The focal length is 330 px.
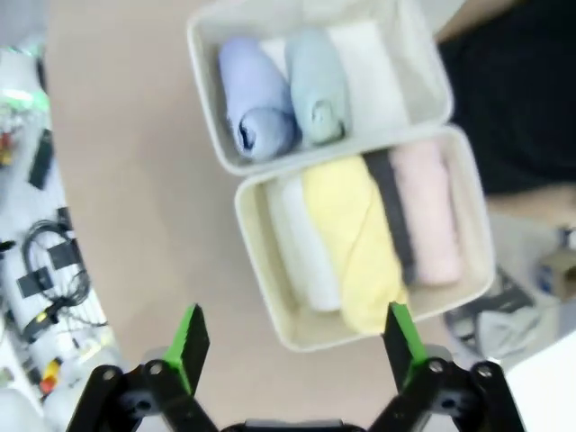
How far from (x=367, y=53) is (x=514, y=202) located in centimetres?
37.8

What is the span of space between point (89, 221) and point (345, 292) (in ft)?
1.507

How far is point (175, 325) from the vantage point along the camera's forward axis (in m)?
0.536

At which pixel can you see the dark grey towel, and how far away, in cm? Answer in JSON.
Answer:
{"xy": [394, 216], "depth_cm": 41.8}

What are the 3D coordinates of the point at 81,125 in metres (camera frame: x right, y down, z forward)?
(-0.379, -0.180, 0.494)

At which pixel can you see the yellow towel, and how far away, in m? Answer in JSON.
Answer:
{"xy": [352, 238], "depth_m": 0.362}

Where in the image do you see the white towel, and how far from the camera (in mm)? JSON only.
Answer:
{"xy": [302, 243], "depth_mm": 449}

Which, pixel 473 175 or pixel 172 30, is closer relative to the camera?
pixel 473 175

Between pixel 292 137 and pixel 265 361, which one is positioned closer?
pixel 292 137

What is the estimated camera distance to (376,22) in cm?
43.5

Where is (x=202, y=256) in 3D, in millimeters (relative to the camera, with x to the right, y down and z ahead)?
(-140, 54, 514)

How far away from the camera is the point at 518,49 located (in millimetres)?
332

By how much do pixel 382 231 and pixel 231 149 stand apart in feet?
0.663

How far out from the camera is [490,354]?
947 millimetres

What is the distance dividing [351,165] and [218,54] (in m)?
0.255

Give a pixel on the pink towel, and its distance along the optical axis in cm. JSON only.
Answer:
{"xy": [427, 216], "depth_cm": 41.2}

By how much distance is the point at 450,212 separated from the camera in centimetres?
41.4

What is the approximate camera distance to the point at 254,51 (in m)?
0.390

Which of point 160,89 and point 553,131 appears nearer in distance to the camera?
point 553,131

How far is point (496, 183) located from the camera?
0.500 meters

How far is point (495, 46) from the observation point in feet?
1.229
